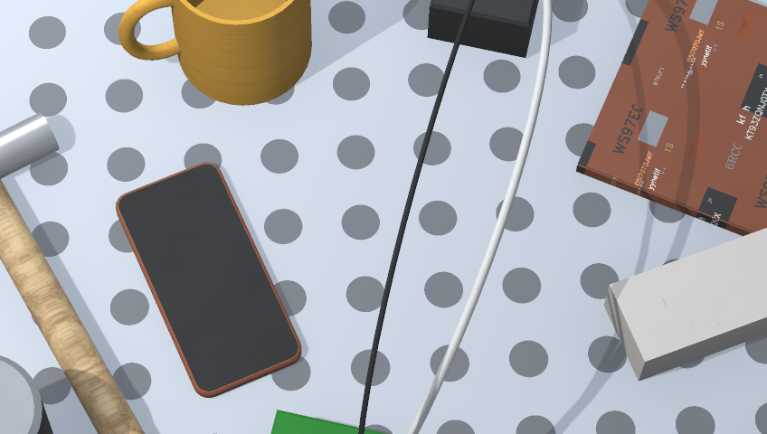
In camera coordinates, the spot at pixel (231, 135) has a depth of 1.59m.
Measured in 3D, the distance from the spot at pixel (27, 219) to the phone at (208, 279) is 0.13m.
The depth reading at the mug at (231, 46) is 1.53m.
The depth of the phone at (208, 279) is 1.54m.
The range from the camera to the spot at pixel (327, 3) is 1.63m.
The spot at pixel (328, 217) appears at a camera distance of 1.57m.
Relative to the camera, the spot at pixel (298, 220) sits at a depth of 1.57m.
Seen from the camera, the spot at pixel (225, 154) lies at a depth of 1.59m.
